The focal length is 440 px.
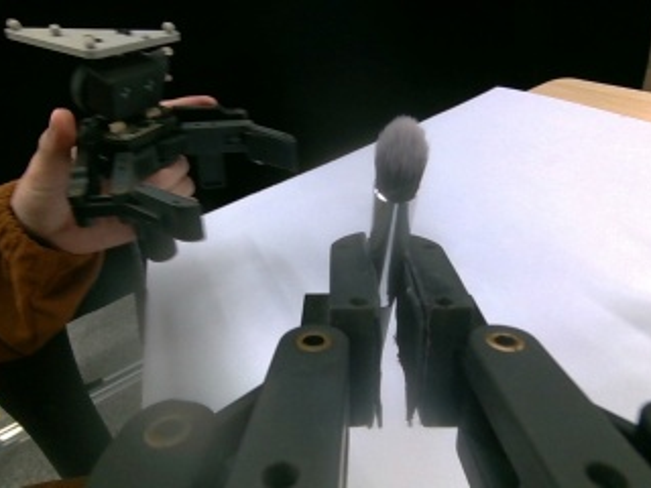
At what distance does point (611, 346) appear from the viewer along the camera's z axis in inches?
9.35

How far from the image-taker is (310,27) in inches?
31.47

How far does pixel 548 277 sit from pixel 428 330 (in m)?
0.252

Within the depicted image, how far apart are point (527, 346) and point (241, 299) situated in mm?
329

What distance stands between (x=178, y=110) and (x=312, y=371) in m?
0.292

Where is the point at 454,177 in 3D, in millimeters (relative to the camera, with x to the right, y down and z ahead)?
(128, -65, 432)

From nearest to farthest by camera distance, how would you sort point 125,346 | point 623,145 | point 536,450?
point 536,450
point 623,145
point 125,346

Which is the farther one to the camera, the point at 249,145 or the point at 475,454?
the point at 249,145

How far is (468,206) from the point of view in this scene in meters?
0.387

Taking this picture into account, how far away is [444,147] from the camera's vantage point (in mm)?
493

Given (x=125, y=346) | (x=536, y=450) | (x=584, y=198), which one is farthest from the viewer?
(x=125, y=346)

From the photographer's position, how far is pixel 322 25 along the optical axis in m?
0.804

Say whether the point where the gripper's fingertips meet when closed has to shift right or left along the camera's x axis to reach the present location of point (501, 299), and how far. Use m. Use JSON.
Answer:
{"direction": "right", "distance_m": 0.104}

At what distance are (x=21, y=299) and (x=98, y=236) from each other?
68mm

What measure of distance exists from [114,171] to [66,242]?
0.314 feet

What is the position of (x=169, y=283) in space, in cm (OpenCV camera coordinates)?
(-15.3, 3.9, 44.1)

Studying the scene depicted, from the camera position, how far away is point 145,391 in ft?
1.073

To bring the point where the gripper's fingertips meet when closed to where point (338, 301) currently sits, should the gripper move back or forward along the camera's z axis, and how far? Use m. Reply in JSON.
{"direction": "back", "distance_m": 0.033}

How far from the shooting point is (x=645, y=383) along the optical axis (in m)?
0.216

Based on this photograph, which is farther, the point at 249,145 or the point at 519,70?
the point at 519,70

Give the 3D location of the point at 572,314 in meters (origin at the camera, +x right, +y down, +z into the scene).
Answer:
(0.151, 0.043, 0.262)

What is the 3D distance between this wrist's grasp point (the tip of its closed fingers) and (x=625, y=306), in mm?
220

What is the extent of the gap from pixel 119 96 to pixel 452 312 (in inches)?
10.28

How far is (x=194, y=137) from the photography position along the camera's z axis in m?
0.302

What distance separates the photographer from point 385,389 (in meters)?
0.263

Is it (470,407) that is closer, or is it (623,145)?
(470,407)

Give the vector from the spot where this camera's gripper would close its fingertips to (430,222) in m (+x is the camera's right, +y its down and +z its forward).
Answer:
(0.079, -0.025, 0.273)
